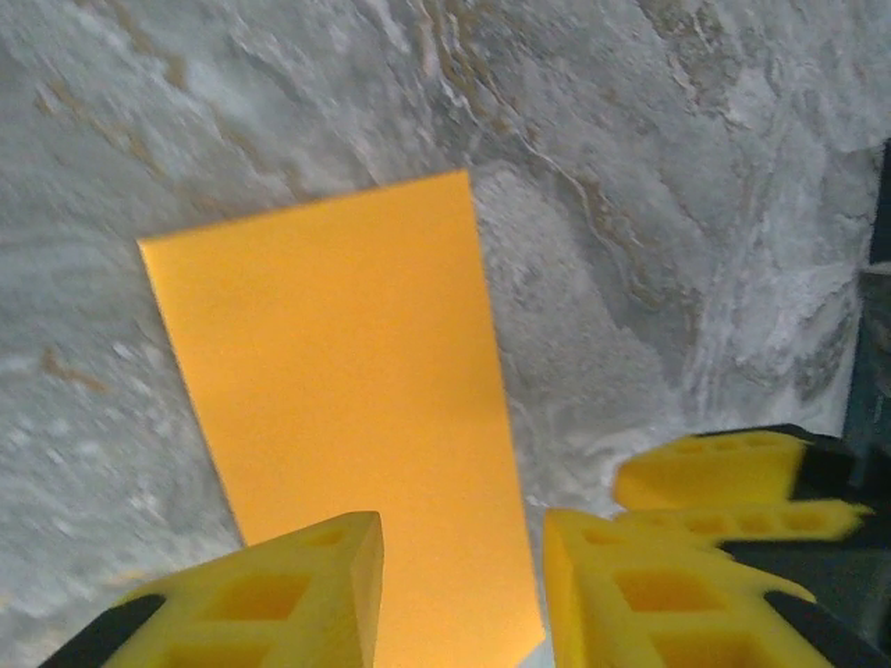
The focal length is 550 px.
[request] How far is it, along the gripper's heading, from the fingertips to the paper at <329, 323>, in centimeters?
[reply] About 6.9 cm
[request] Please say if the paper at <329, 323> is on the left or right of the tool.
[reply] Left
